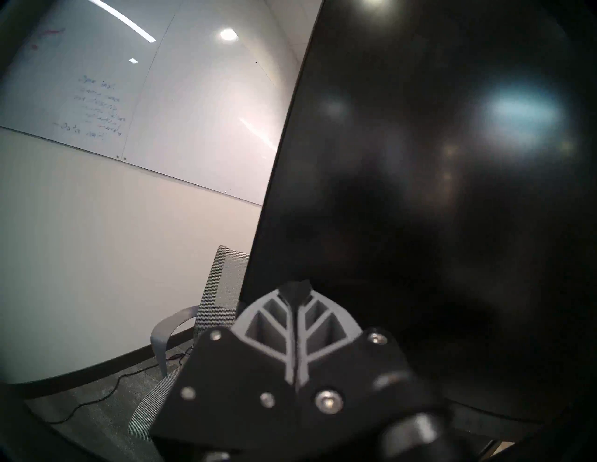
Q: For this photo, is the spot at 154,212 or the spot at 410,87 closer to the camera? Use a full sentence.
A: Of the two, the spot at 154,212 and the spot at 410,87, the one nearest the camera is the spot at 410,87.
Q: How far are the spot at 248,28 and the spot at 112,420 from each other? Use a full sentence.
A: The real-world distance between the spot at 248,28 and the spot at 112,420 is approximately 2823 millimetres.
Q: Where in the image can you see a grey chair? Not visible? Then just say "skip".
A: 223,290
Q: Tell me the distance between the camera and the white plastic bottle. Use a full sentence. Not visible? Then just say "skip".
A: skip
